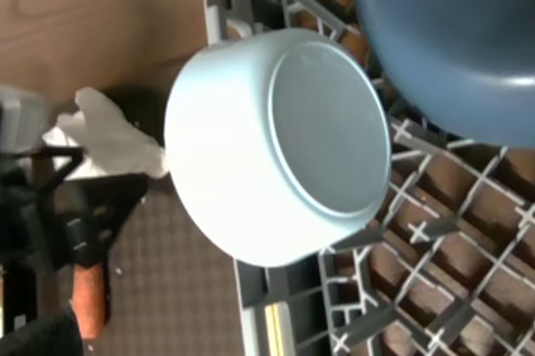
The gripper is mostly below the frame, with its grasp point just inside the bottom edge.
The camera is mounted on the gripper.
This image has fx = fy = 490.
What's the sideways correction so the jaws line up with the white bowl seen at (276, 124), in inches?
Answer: Just about 0.8 in left.
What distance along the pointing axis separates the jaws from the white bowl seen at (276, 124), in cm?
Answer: About 10.8 cm, forward only.
